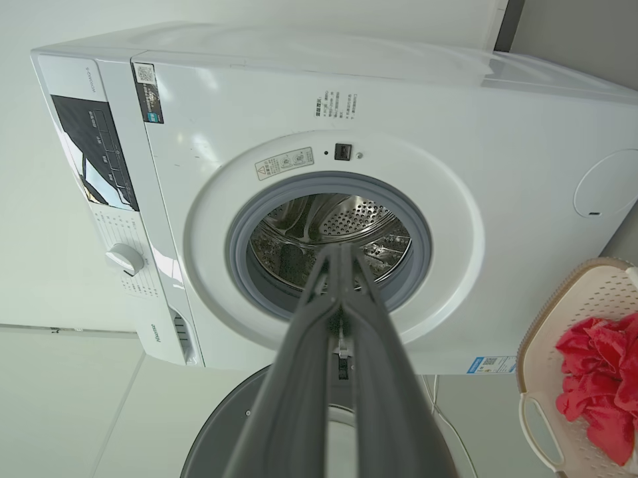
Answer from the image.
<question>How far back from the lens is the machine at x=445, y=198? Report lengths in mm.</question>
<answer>478 mm.</answer>
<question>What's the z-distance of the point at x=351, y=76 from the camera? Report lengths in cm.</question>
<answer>37 cm.</answer>
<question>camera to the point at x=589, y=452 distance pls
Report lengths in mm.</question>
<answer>455 mm.</answer>
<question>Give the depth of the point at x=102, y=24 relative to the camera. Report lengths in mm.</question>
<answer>820 mm.</answer>
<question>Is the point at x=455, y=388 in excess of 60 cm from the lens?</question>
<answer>Yes.</answer>
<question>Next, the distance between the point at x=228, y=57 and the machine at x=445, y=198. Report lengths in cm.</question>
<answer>34 cm.</answer>
